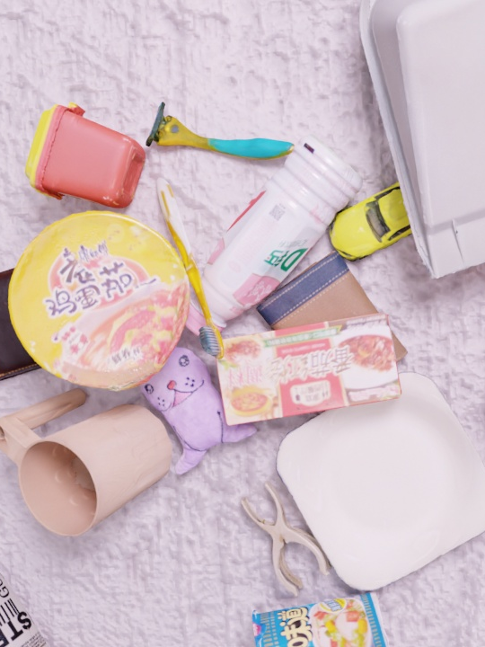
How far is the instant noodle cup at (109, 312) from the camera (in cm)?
69.4
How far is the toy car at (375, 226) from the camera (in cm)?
72.8
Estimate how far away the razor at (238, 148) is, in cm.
73.3
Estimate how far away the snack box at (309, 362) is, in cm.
70.8
